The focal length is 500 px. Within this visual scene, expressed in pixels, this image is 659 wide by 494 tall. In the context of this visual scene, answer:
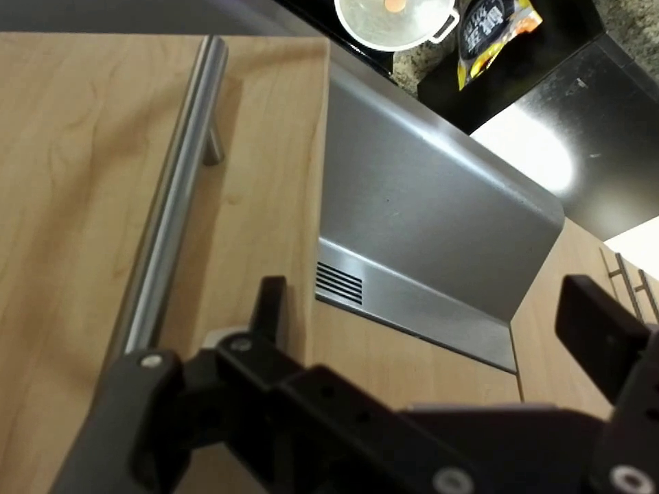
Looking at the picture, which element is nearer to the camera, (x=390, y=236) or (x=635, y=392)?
(x=635, y=392)

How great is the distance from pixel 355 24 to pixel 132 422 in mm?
1119

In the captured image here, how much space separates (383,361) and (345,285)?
0.084 meters

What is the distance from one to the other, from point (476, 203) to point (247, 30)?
0.273 m

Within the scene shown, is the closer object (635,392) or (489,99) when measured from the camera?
(635,392)

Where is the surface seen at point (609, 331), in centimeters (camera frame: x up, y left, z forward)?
(-2.2, -7.4, 13.2)

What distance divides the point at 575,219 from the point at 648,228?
27.4 centimetres

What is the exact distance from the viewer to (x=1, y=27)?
37.7 centimetres

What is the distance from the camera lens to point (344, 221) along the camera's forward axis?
1.663 ft

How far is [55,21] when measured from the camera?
0.384 m

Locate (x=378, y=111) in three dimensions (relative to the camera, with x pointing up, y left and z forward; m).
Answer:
(0.117, -0.042, 0.434)

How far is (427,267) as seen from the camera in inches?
22.03

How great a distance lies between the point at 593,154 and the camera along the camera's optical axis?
1.086 m

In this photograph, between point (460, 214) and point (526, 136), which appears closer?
point (460, 214)

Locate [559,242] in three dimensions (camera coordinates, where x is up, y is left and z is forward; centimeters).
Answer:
(0.8, -38.7, 84.5)

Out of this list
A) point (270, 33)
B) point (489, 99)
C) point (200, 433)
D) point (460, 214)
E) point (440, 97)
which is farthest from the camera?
point (440, 97)

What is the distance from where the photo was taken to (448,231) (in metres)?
0.529

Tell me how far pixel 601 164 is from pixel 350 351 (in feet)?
2.941

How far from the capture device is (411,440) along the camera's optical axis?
0.076 meters

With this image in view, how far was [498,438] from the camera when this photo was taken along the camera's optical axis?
0.290ft

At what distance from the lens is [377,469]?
7.2 cm

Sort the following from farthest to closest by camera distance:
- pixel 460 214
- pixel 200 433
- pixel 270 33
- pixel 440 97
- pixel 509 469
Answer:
pixel 440 97 > pixel 460 214 > pixel 270 33 > pixel 200 433 > pixel 509 469

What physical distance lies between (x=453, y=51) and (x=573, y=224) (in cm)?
56.8
